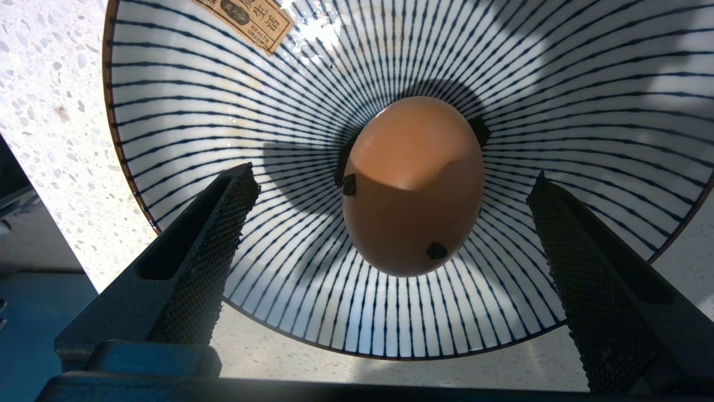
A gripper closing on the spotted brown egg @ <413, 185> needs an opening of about four centimetres.
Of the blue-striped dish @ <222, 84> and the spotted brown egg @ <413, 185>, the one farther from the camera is the blue-striped dish.
